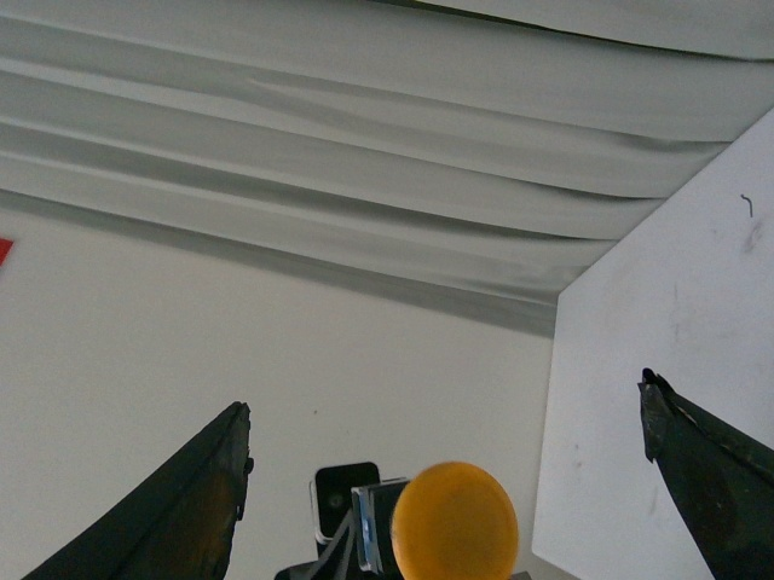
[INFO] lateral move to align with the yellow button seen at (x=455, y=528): 1cm right
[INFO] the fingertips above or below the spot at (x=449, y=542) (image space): above
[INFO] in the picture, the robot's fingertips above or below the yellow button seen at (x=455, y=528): above
